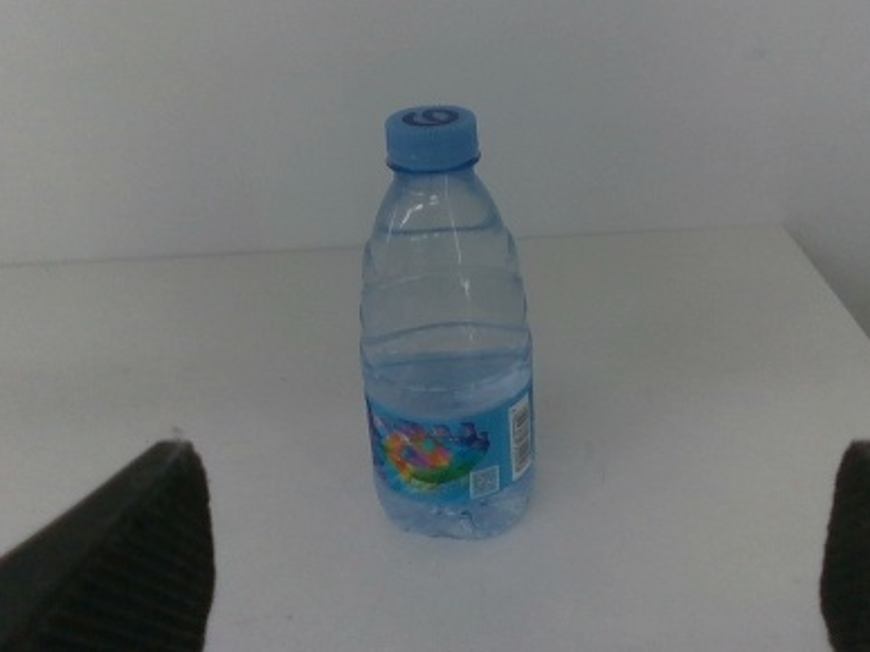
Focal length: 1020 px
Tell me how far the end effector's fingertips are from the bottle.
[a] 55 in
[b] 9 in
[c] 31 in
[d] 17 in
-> b
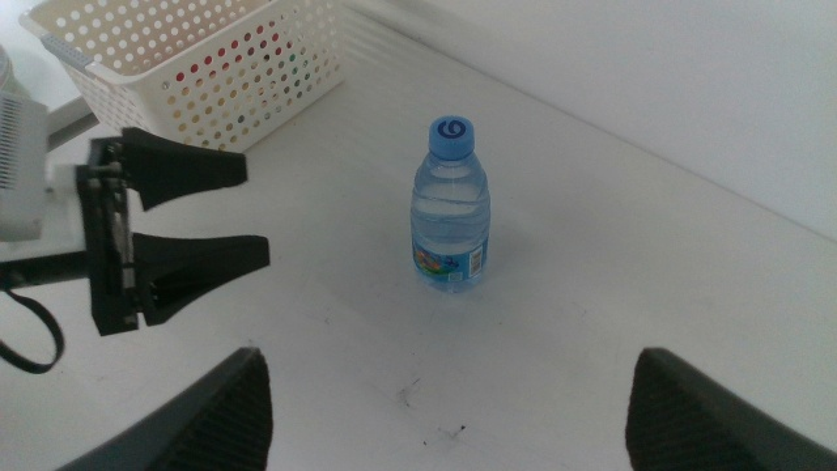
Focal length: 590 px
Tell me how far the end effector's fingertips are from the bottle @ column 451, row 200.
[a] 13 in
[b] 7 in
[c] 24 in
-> a
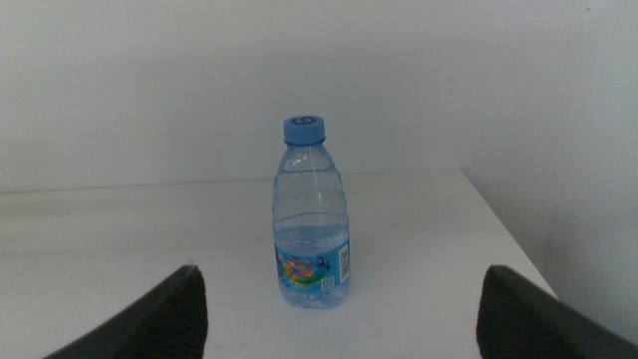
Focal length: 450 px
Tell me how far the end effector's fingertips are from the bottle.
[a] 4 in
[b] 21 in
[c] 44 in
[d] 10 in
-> d
